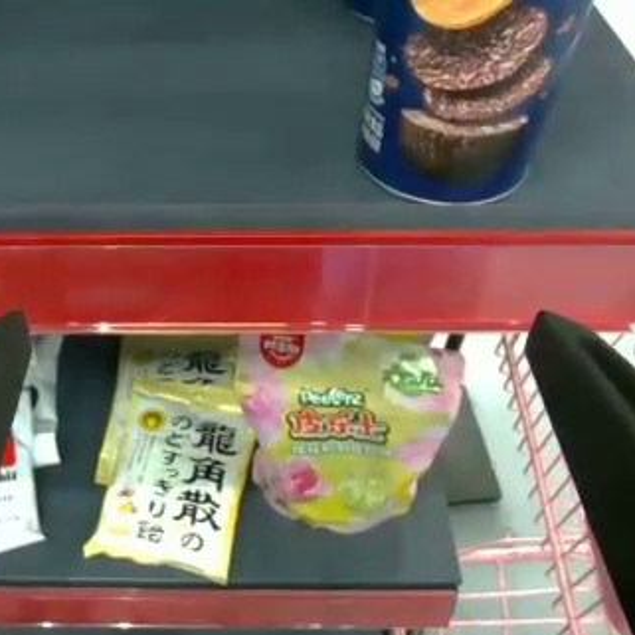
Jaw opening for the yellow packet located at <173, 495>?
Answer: Maybe 4.6 in.
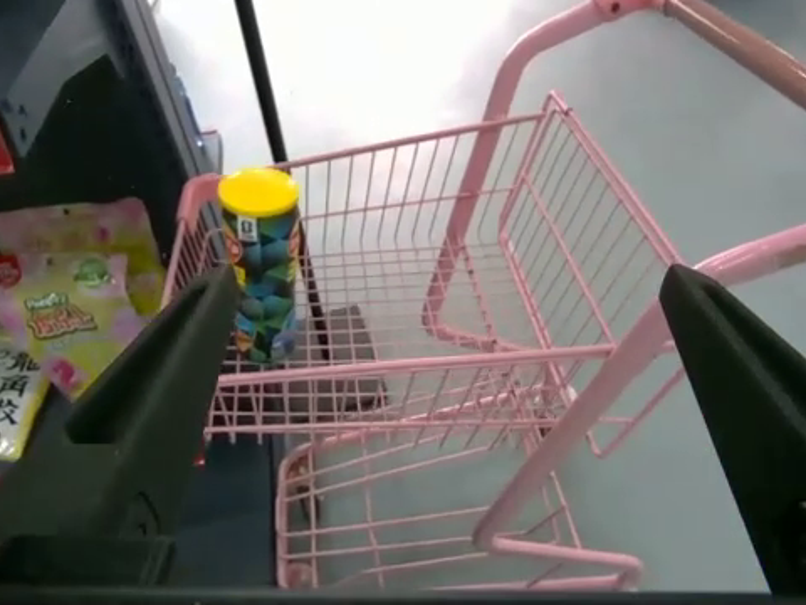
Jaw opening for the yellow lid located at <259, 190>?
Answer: Maybe 2.6 in.
